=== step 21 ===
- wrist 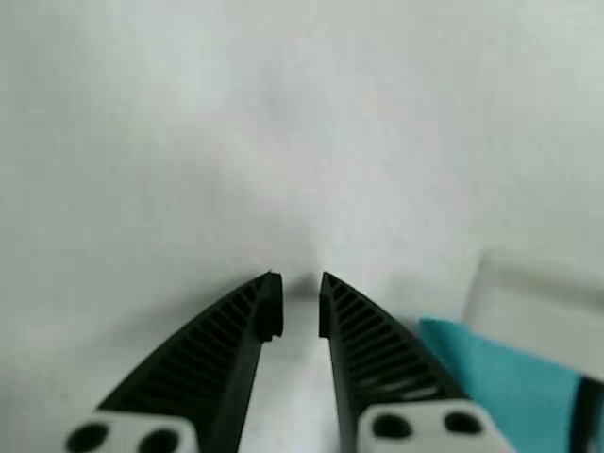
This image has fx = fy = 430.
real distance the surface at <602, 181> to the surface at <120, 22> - 15.9 cm
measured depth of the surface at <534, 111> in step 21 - 13.7 cm
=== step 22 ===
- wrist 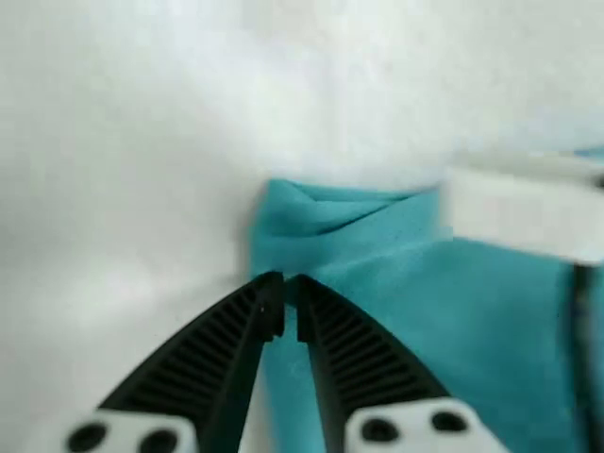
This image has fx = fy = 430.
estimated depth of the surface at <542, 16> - 12.0 cm
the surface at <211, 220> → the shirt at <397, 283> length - 7.1 cm
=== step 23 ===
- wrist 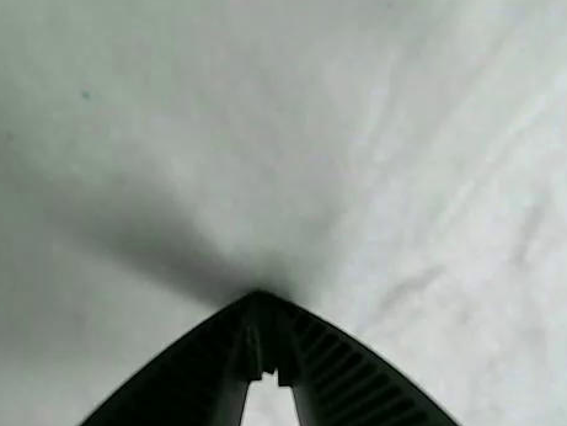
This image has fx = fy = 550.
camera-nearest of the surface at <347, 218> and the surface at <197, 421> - The surface at <197, 421>
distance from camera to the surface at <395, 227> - 14.0 cm
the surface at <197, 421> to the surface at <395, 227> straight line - 7.1 cm
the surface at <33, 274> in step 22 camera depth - 16.3 cm
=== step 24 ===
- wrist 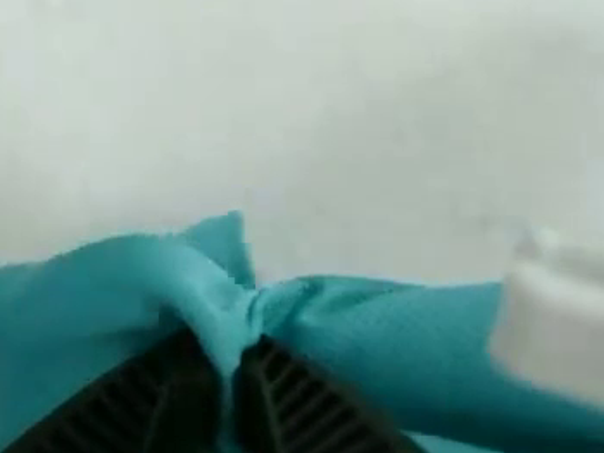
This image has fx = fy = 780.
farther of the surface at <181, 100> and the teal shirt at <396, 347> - The surface at <181, 100>
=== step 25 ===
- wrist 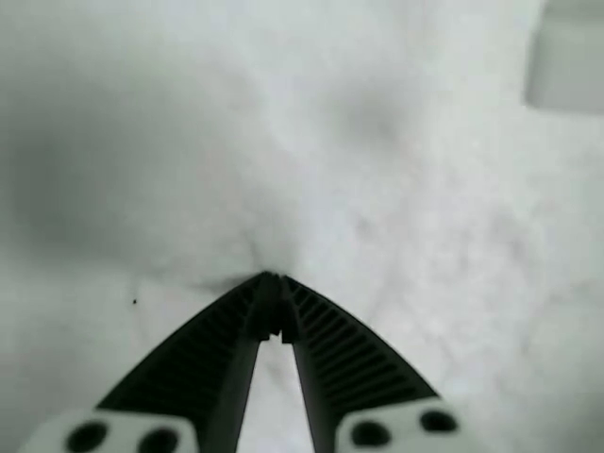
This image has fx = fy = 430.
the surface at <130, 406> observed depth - 8.2 cm
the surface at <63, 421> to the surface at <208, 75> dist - 9.0 cm
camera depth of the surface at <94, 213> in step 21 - 12.8 cm
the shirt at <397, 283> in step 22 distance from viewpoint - 15.0 cm
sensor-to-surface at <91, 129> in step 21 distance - 12.6 cm
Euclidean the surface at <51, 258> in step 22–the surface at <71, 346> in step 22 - 3.8 cm
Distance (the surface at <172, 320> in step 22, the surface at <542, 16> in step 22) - 16.2 cm
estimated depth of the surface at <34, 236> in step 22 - 15.8 cm
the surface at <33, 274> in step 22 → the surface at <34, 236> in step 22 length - 1.5 cm
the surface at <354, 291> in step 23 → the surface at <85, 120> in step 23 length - 8.0 cm
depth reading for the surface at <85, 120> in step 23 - 12.2 cm
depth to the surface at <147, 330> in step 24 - 13.8 cm
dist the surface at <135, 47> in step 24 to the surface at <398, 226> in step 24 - 7.5 cm
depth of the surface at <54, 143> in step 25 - 12.4 cm
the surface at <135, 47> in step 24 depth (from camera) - 18.2 cm
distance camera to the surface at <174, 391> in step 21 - 8.6 cm
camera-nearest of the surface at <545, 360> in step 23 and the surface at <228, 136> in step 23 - The surface at <228, 136> in step 23
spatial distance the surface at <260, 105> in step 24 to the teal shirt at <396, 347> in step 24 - 7.0 cm
